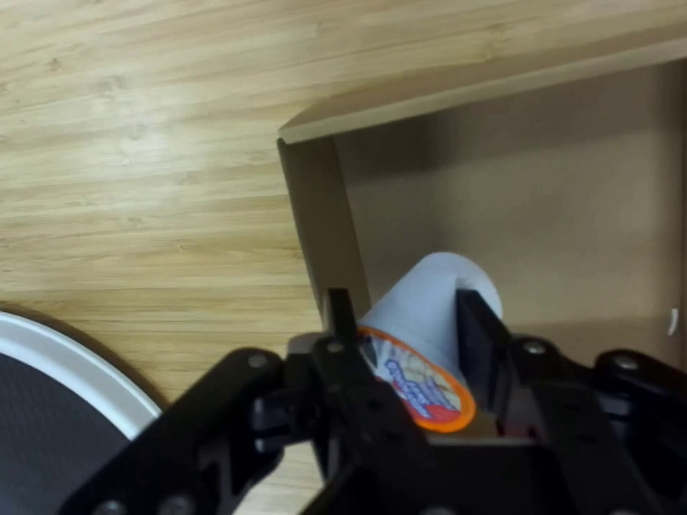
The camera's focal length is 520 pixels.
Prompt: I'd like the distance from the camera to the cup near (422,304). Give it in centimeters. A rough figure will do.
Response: 17

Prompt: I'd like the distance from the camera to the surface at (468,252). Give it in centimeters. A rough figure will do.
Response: 27

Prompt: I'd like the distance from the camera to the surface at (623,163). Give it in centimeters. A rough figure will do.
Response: 23

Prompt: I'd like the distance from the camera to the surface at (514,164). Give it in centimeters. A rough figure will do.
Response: 24

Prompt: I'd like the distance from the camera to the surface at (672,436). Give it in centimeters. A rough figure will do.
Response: 11

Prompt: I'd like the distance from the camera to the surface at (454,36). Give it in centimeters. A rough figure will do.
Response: 23

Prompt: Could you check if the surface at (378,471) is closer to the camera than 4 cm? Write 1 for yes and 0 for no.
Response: 0

